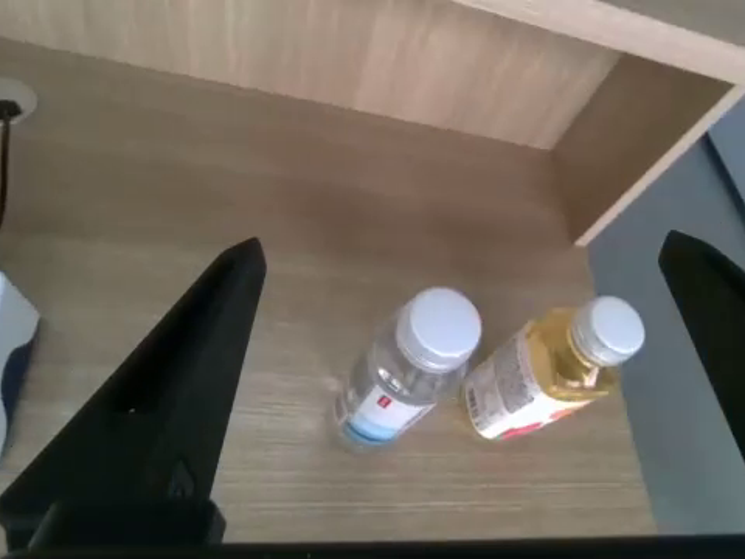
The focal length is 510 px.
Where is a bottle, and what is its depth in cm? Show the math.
Position in the image: (544, 374)
Endpoints: (531, 321), (575, 408)
Span in the image = sqrt((575 - 531)**2 + (408 - 321)**2) = 97 px
Real span ~ 6.4 cm
Distance from the camera = focal length * real span / span in the image = 510 * 6.4 / 97 = 33.6 cm
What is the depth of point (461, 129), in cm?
59.9
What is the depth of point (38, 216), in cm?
39.9
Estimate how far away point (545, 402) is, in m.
0.342
